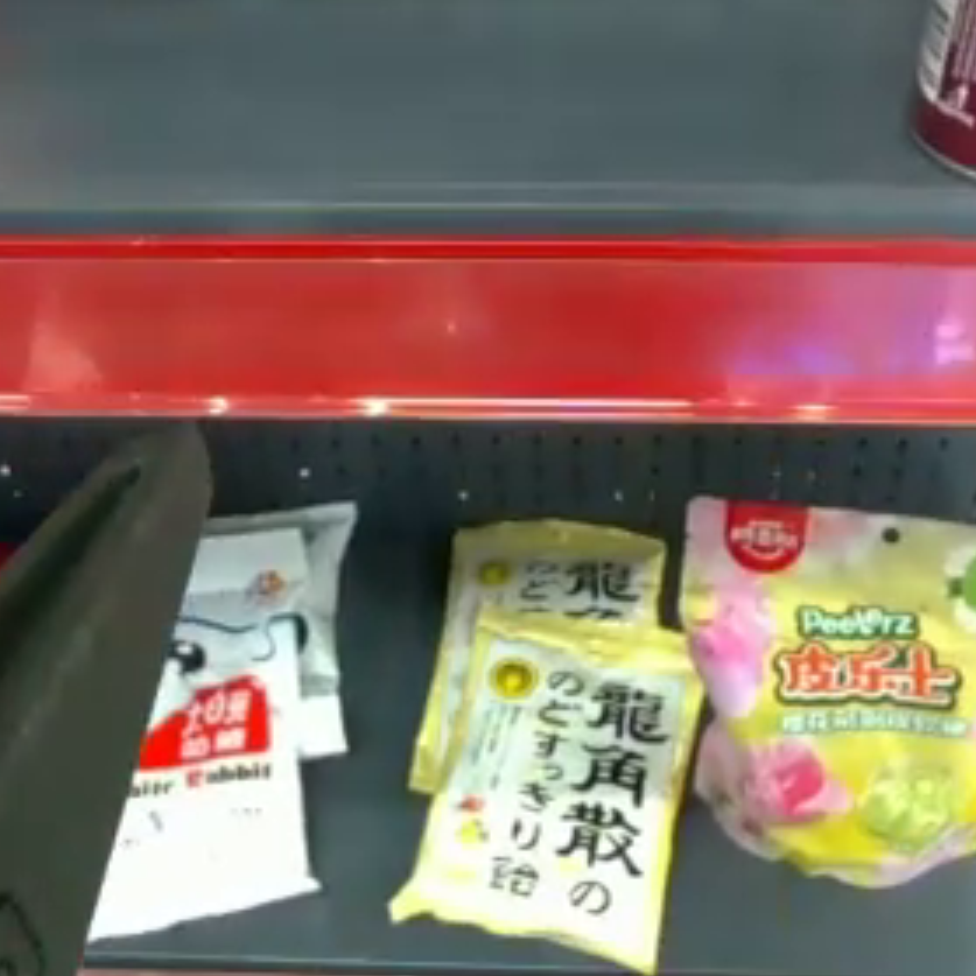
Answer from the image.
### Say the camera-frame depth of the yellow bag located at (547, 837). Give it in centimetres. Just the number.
59

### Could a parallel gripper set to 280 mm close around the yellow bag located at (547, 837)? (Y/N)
Y

